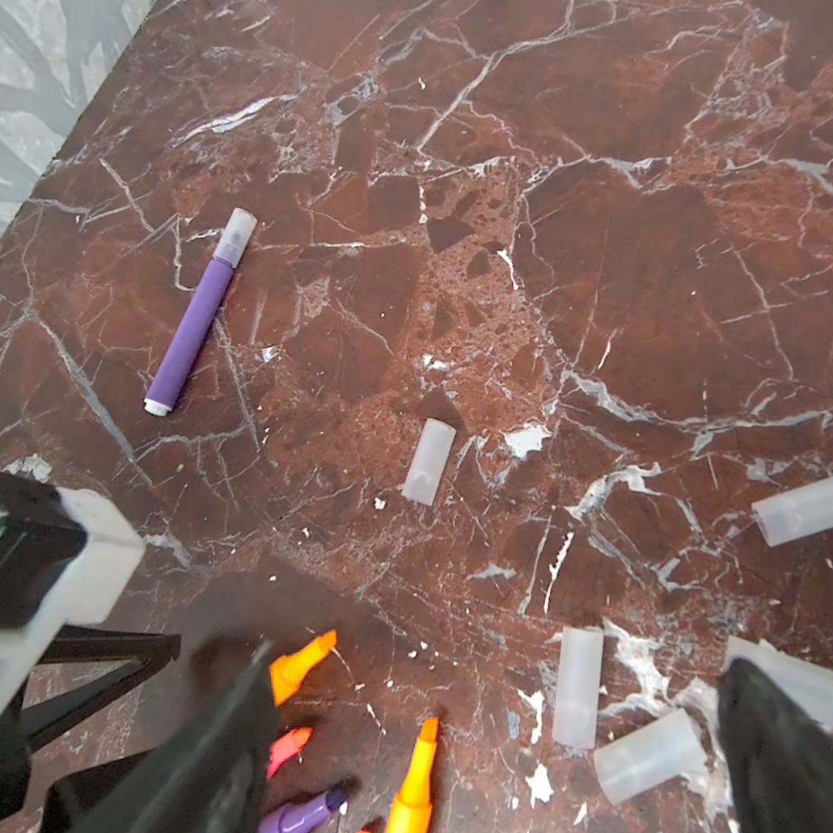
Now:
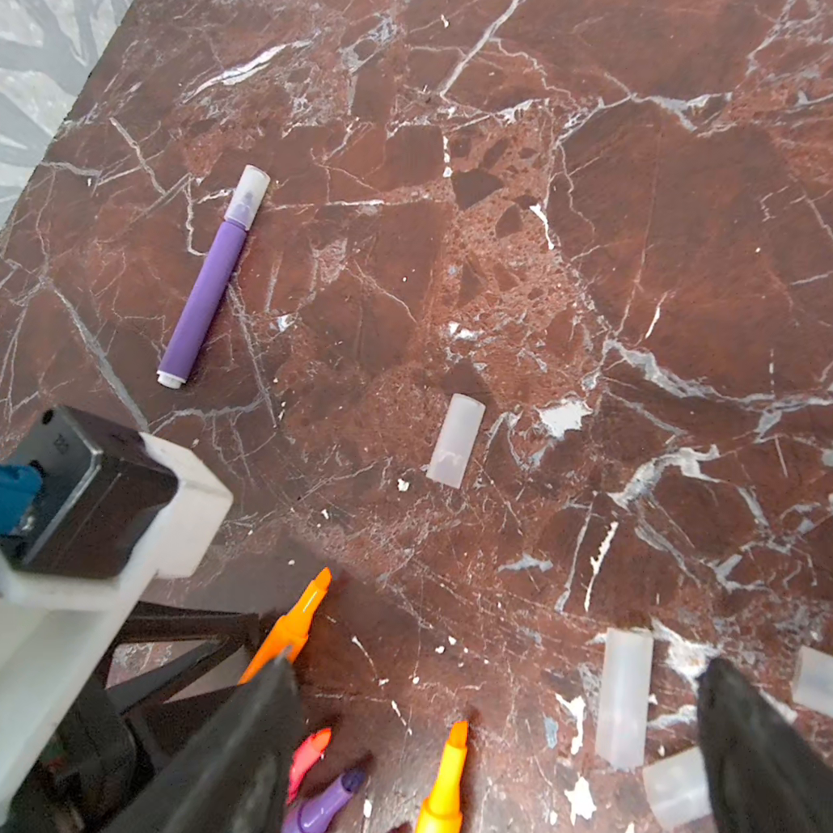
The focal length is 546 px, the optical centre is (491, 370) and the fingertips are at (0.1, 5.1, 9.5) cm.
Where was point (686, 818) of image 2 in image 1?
[630, 793]
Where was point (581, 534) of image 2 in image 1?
[541, 545]
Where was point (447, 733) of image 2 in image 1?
[419, 730]
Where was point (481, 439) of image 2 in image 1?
[452, 460]
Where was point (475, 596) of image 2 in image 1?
[445, 603]
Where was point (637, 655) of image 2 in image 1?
[589, 651]
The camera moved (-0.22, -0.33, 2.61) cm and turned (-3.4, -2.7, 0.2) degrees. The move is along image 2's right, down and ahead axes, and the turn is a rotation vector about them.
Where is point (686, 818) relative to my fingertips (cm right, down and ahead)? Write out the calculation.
In image 1: (630, 793)
Lens distortion: small
With the camera's turn undone = (630, 793) rotated by (3.4, 2.7, -0.2) degrees = (653, 748)
Parallax in y = 748 - 818 = -70 px
Pixels from centre = 748 - 370 = 378 px
Depth = (focal length · move down - pixels from centre · move ahead) / parallax = (546 · (-0.33) - 378 · 2.61) / (-70) = (-180.18 - 986.58) / (-70) = -1166.76 / (-70) = 16.7 cm
Right of the camera ≈ 6.0 cm
Down from the camera ≈ 12.8 cm
Offset = (right, down, depth) - fingertips = (6.0, 12.8, 16.7) - (0.1, 5.1, 9.5) = (5.9, 7.7, 7.2) cm
Between the fingers? no
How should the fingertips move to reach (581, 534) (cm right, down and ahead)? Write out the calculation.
In image 1: (541, 545)
Lens distortion: small, but non-square pixels can throw off triangulation
Depth ≈ 20.9 cm
Right of the camera ≈ 3.5 cm
Down from the camera ≈ 5.9 cm
Offset = (right, down, depth) - fingertips = (3.5, 5.9, 20.9) - (0.1, 5.1, 9.5) = (3.4, 0.8, 11.4) cm
Between the fingers? no
